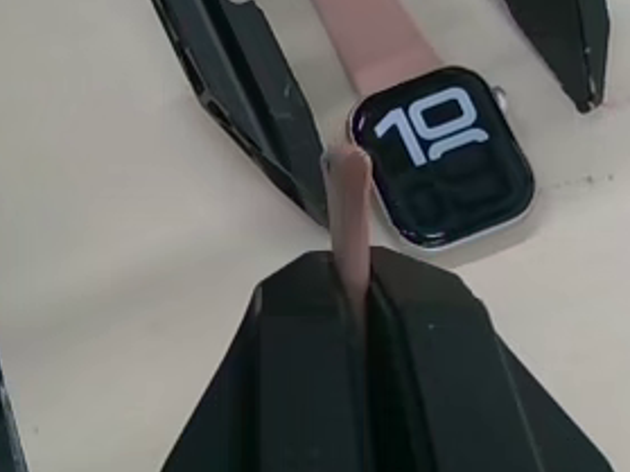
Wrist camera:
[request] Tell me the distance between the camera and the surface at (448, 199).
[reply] 20.1 centimeters.
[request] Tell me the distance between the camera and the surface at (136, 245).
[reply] 21.6 centimeters.
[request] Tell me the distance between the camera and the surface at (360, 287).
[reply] 8.5 centimeters.
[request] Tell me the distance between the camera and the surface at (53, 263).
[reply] 21.5 centimeters.
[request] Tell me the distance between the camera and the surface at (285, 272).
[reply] 8.5 centimeters.
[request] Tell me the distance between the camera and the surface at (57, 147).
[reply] 22.4 centimeters.
